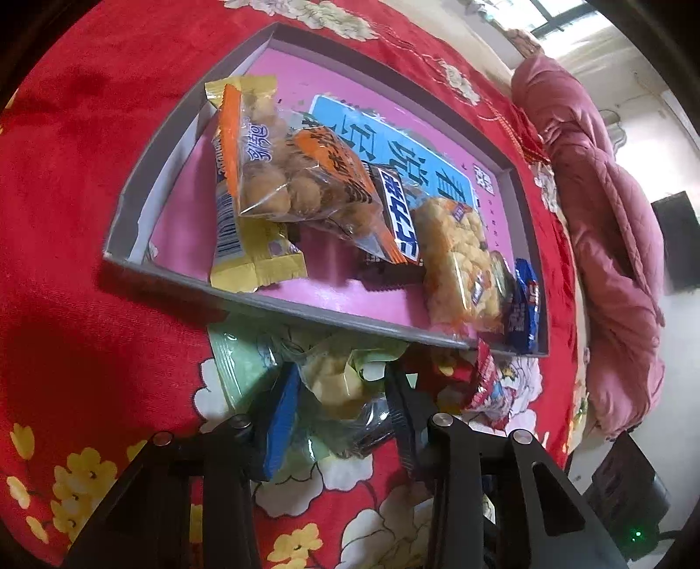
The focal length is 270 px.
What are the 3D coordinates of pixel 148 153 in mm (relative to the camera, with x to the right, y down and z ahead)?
(-77, -57, 73)

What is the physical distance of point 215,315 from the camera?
0.104 meters

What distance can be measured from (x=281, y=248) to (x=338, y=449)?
0.323 feet

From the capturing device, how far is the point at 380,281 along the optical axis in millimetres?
143

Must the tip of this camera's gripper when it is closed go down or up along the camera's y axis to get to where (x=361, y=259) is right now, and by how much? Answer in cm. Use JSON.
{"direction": "up", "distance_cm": 5.5}

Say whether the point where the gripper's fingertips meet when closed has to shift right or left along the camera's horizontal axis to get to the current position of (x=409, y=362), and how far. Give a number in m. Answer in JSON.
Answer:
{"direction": "right", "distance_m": 0.038}

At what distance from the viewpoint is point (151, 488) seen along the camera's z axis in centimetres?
4.4

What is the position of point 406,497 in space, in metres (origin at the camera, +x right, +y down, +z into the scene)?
(0.037, 0.119, 0.128)

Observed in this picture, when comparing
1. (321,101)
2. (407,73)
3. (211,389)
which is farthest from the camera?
(407,73)

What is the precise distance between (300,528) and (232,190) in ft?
0.472

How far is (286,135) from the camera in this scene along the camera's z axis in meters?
0.088

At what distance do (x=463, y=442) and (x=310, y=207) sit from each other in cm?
8.8

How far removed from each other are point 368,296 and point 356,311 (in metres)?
0.011

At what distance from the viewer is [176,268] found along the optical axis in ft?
0.315

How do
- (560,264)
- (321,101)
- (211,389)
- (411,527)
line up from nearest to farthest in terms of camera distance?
(211,389) → (411,527) → (321,101) → (560,264)

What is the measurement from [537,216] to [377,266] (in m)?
0.351

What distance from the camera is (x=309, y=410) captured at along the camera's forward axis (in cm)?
11.6

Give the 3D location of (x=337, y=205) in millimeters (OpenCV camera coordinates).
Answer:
(-2, -33, 92)

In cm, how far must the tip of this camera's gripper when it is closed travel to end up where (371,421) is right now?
2.9

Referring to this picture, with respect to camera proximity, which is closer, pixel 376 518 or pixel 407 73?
pixel 376 518

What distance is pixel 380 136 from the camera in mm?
177

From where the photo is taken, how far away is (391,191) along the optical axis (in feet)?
0.461

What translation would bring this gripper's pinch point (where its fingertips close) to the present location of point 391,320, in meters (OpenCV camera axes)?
(0.026, -0.024, 0.017)

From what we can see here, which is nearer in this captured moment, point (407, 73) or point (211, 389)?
point (211, 389)

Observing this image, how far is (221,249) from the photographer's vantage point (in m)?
0.099

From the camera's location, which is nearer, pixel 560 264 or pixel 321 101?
pixel 321 101

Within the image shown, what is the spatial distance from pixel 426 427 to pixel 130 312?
11.9 cm
